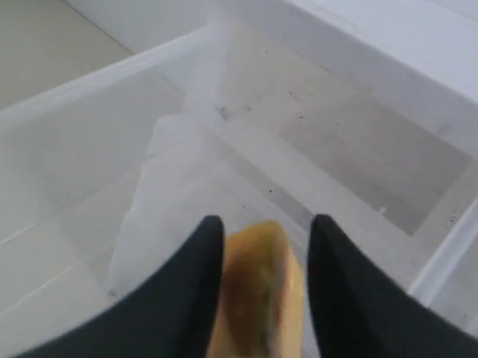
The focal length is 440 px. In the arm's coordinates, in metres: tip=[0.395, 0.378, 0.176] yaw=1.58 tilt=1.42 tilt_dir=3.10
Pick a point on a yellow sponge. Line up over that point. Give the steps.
Yellow sponge: at (255, 285)
Going straight down, the gripper lands: below the picture
Offset right in the picture ≈ -0.003 m
Offset up in the picture ≈ -0.013 m, after correcting for the viewing angle (in raw pixels, the point is above the landing spot)
Picture right, in the arm's axes = (cos(yaw), sin(yaw)) = (cos(1.58), sin(1.58)) = (-0.009, 1.000)
Picture up, in the arm's axes = (-sin(yaw), cos(yaw)) = (-1.000, -0.009)
Move = offset right · picture right + offset up · picture up = -0.003 · (-0.009, 1.000) + (-0.013) · (-1.000, -0.009) = (0.013, -0.003) m
Goal = tip + move = (0.395, 0.378) + (0.013, -0.003) = (0.408, 0.375) m
Length of the move = √(0.013² + (-0.003)²) = 0.013 m
Lined up before the move (within 0.02 m)? 0.013 < 0.02, so yes
